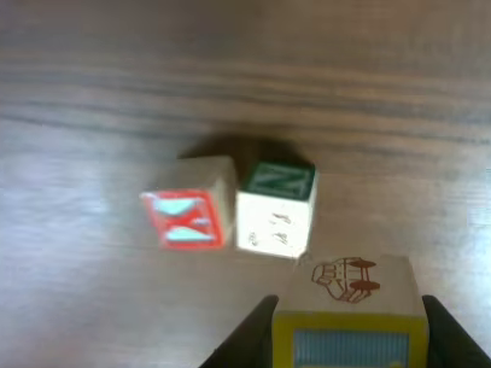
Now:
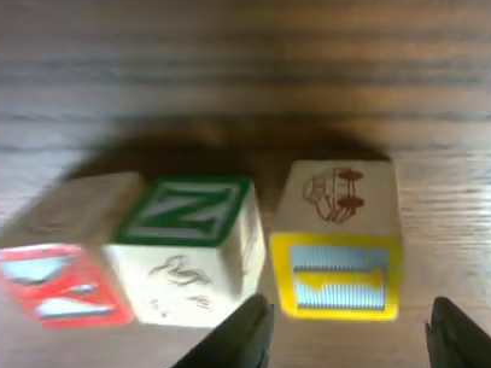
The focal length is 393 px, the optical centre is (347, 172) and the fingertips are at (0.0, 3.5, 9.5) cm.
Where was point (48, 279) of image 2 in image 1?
[180, 214]
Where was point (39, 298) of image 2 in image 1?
[171, 226]
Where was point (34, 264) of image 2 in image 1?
[174, 204]
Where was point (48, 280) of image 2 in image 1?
[179, 215]
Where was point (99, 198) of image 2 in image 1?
[213, 169]
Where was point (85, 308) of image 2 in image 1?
[197, 235]
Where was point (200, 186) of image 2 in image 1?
[286, 168]
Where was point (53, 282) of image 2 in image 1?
[182, 217]
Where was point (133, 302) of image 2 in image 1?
[238, 232]
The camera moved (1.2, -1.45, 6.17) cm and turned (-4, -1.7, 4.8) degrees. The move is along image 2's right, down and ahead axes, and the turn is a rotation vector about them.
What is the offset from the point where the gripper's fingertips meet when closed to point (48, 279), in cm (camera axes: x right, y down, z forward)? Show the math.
Same point in image 1: (180, 214)
Lens distortion: small
With the camera's turn undone = (180, 214) rotated by (4, 1.7, -4.8) degrees = (197, 199)
Disparity in x = 197 - 48 = 149 px
Pixels from centre = 197 - 347 = -150 px
Depth = (focal length * move right - pixels from centre * move ahead) / disparity = (393 * 1.2 - (-150) * 6.17) / 149 = (471.6 - (-925.5)) / 149 = 1397.1 / 149 = 9.4 cm
Right of the camera = (x - centre x) * depth / focal length = (48 - 347) * 9.4 / 393 = -7.2 cm
Down from the camera = (y - centre y) * depth / focal length = (279 - 172) * 9.4 / 393 = 2.6 cm
From the fingertips = (right, down, depth) - fingertips = (-7.2, 2.6, 9.4) - (0.0, 3.5, 9.5) = (-7.2, -0.9, -0.1) cm
Between the fingers? no
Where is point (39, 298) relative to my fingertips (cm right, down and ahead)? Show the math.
Same point in image 1: (171, 226)
Lens distortion: small
With the camera's turn undone = (171, 226) rotated by (4, 1.7, -4.8) degrees = (190, 212)
Disparity in x = 190 - 39 = 151 px
Pixels from centre = 190 - 347 = -157 px
Depth = (focal length * move right - pixels from centre * move ahead) / disparity = (393 * 1.2 - (-157) * 6.17) / 151 = (471.6 - (-968.69)) / 151 = 1440.29 / 151 = 9.5 cm
Right of the camera = (x - centre x) * depth / focal length = (39 - 347) * 9.5 / 393 = -7.4 cm
Down from the camera = (y - centre y) * depth / focal length = (298 - 172) * 9.5 / 393 = 3.0 cm
From the fingertips = (right, down, depth) - fingertips = (-7.4, 3.0, 9.5) - (0.0, 3.5, 9.5) = (-7.4, -0.5, 0.0) cm
Between the fingers? no
